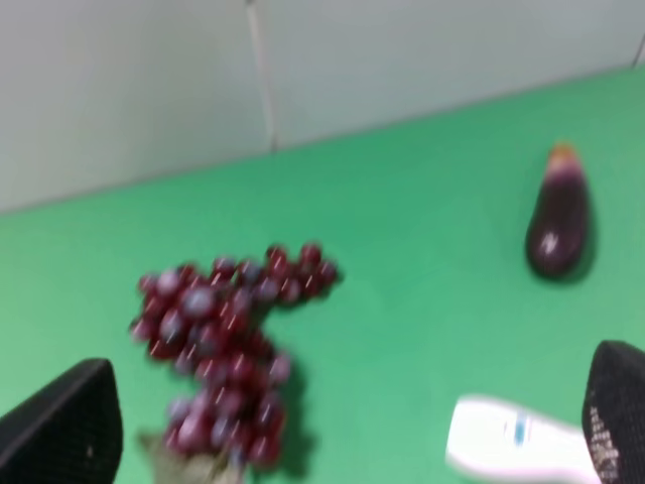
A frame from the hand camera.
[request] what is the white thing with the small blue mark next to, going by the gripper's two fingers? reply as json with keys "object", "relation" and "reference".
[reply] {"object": "white thing with a small blue mark", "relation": "next to", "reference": "right gripper finger"}
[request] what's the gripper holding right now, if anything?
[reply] nothing, it's empty
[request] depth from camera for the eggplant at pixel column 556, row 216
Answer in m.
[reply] 0.383 metres.
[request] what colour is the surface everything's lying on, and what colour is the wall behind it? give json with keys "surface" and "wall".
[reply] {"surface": "green", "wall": "white or light grey"}
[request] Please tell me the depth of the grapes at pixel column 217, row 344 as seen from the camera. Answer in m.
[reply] 0.325 metres.
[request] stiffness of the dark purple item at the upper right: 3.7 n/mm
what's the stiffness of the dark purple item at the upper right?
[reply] 3.7 n/mm
